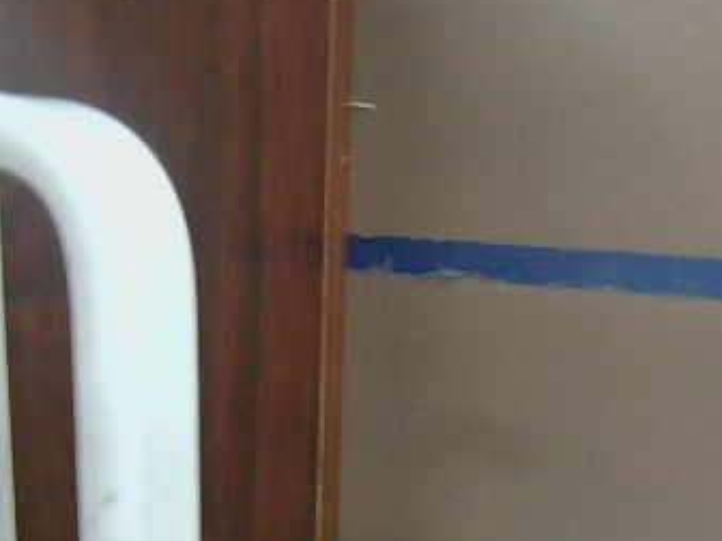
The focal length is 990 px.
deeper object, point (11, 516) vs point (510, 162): point (510, 162)
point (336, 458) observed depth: 268 millimetres
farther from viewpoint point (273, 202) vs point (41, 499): point (273, 202)
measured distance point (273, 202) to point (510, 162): 61 millimetres
